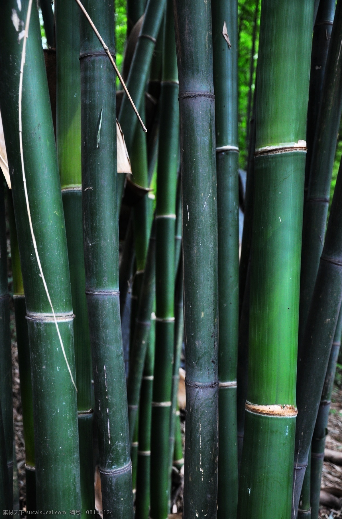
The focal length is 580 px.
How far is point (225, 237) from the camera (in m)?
0.97
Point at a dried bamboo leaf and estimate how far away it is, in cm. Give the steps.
Pixel: (122, 152)
Endpoints: (117, 121), (125, 172)
Apparent size = √((125 - 117)² + (172 - 121)²) = 52 px
Actual size ≈ 9.2 cm
Distance from the camera = focal length · actual size / apparent size = 580 · 9.2 / 52 = 102.6 cm
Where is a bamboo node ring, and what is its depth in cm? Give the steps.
Pixel: (272, 409)
Endpoints: (244, 407), (297, 412)
Apparent size = √((297 - 244)² + (412 - 407)²) = 53 px
Actual size ≈ 7.8 cm
Distance from the camera = focal length · actual size / apparent size = 580 · 7.8 / 53 = 85.4 cm
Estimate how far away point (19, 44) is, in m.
0.74
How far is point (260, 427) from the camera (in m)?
0.86
